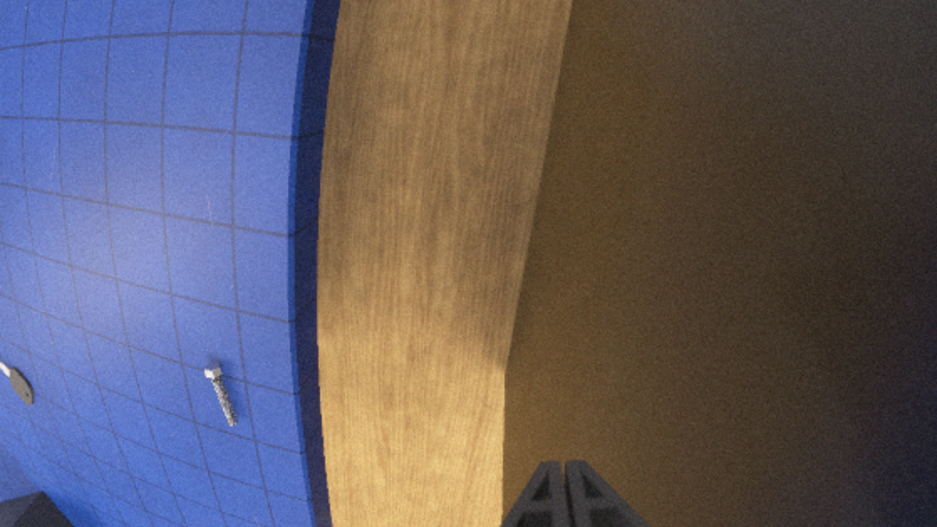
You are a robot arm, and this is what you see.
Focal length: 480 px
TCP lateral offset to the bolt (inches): left 5.6
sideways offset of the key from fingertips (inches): left 13.8
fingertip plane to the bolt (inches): 3.4
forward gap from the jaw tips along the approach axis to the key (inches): 3.5
